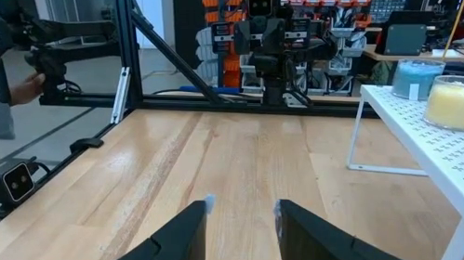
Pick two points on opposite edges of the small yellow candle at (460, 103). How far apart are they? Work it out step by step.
Physical size ≈ 4.0 cm
Edge pixels: (456, 129), (463, 86)
Size in the image = √((463 − 456)² + (129 − 86)²) = 44 px
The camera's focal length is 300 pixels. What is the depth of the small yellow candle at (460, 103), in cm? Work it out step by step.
Depth = focal length × physical size ÷ size in the image = 300 × 4.0 ÷ 44 = 27.3 cm
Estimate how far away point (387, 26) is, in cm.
200.5
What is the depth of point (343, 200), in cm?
42.1
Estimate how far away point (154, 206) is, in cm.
41.6
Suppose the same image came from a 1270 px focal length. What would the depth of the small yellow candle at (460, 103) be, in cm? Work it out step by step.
Depth = focal length × physical size ÷ size in the image = 1270 × 4.0 ÷ 44 = 115.5 cm
